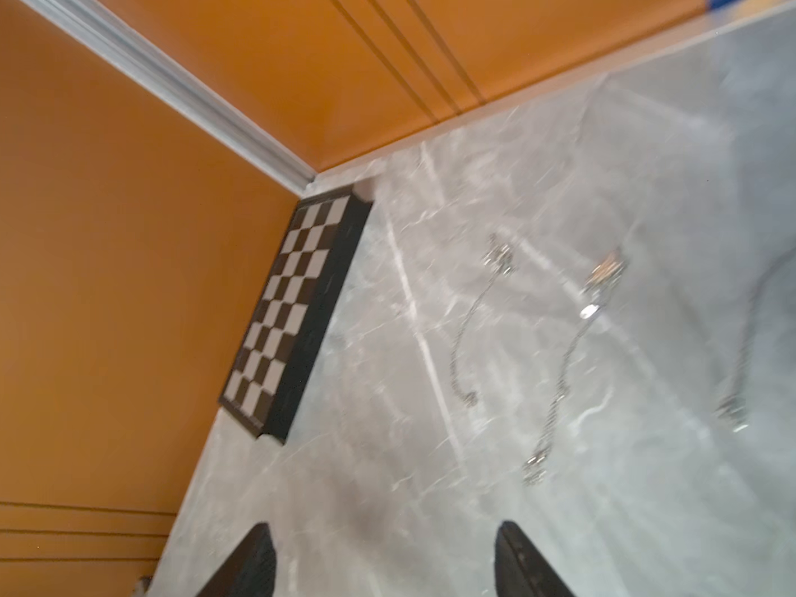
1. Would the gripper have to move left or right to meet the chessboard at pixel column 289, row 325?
Left, as far as I can tell.
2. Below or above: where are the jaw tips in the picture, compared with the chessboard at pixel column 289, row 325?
In the picture, the jaw tips are below the chessboard at pixel column 289, row 325.
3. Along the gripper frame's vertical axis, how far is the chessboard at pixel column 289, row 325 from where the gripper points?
Move 122 mm down.
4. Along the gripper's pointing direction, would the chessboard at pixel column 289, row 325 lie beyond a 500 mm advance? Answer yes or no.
No
